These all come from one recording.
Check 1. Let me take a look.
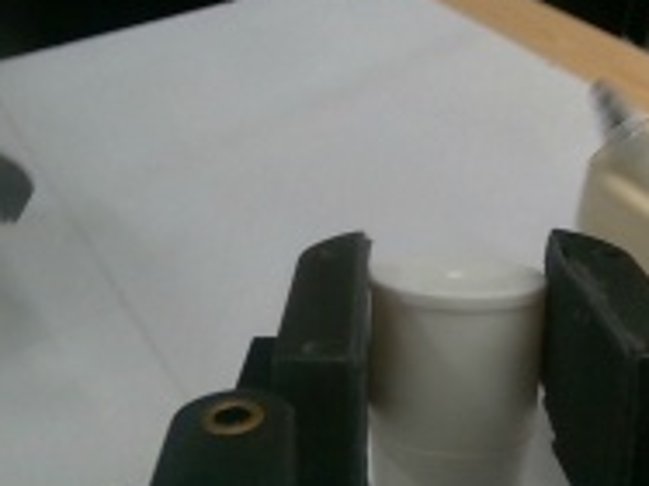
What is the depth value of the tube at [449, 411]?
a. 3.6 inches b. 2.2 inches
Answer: a
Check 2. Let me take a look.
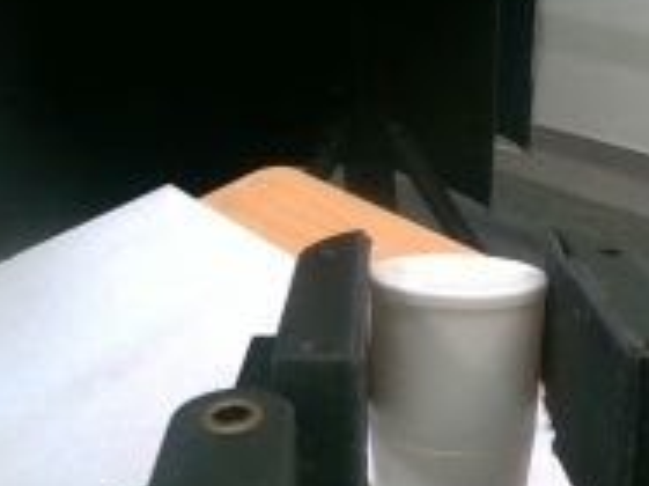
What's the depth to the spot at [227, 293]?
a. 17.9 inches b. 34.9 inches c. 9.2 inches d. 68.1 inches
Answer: a
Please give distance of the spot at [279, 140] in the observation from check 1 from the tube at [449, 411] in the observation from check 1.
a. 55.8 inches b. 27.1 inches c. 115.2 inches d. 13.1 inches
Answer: d
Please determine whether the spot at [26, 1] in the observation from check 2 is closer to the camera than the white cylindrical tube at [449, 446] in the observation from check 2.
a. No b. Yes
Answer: a
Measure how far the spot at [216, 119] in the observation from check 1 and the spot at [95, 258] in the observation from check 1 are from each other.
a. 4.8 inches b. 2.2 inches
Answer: a
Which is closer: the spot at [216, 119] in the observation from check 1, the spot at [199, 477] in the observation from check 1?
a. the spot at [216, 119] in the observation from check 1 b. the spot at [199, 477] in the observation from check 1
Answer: b
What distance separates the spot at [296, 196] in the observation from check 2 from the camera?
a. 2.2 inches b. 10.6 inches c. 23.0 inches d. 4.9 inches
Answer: c
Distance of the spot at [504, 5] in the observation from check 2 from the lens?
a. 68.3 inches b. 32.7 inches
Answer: a
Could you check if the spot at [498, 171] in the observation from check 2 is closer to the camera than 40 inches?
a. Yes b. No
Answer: b
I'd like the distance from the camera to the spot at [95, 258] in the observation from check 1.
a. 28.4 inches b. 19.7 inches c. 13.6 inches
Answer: c
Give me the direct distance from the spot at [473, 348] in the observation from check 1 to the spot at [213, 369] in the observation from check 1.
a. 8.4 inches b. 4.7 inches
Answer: a
